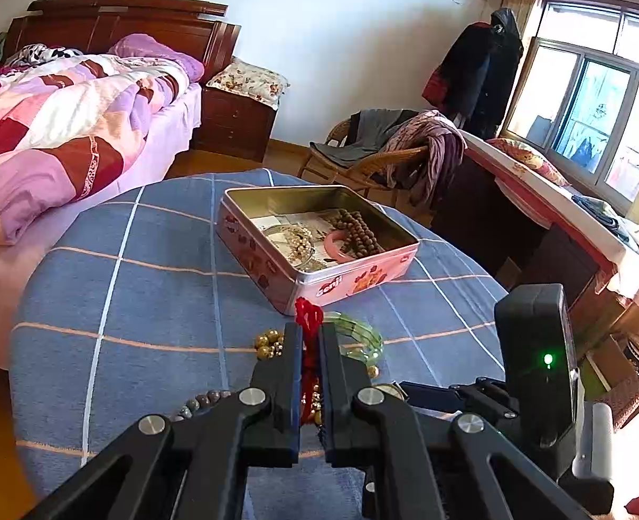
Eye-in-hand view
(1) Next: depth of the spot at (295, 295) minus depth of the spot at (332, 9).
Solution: -165.7 centimetres
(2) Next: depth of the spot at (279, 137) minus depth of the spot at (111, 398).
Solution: 232.5 centimetres
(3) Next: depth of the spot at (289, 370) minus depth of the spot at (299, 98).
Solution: -222.5 centimetres
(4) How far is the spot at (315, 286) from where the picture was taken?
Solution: 27.3 centimetres
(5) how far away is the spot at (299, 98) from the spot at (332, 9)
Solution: 79.0 centimetres
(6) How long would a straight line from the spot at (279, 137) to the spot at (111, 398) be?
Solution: 256.7 centimetres
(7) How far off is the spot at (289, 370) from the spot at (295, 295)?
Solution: 18.1 centimetres
